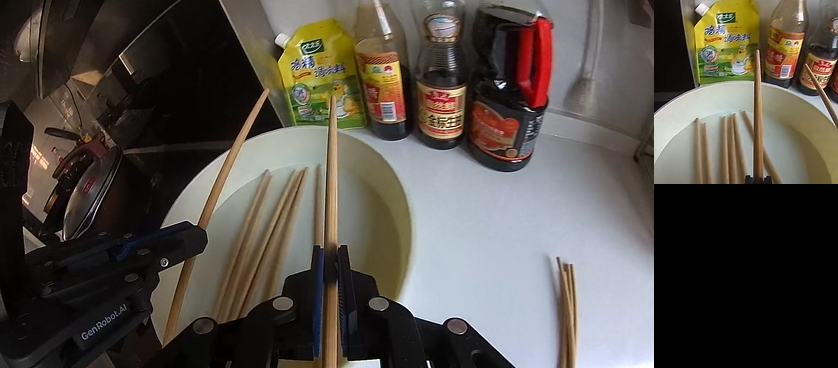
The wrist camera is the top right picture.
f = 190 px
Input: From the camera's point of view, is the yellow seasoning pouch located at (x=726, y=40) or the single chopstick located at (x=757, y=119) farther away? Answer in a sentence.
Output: Between the single chopstick located at (x=757, y=119) and the yellow seasoning pouch located at (x=726, y=40), the object deeper in the scene is the yellow seasoning pouch.
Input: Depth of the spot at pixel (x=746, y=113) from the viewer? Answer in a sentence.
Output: The spot at pixel (x=746, y=113) appears at a camera distance of 0.301 m.
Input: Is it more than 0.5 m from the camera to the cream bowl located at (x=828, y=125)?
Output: nope
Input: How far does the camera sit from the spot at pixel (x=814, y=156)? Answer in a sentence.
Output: Seen from the camera, the spot at pixel (x=814, y=156) lies at a depth of 0.253 m.
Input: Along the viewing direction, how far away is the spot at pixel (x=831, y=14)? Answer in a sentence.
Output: The camera sees the spot at pixel (x=831, y=14) at a depth of 0.263 m.
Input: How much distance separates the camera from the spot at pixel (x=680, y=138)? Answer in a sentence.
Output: Seen from the camera, the spot at pixel (x=680, y=138) lies at a depth of 0.268 m.
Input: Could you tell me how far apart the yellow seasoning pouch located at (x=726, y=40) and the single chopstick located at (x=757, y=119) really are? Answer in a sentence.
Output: The yellow seasoning pouch located at (x=726, y=40) and the single chopstick located at (x=757, y=119) sit about 0.251 m from each other.
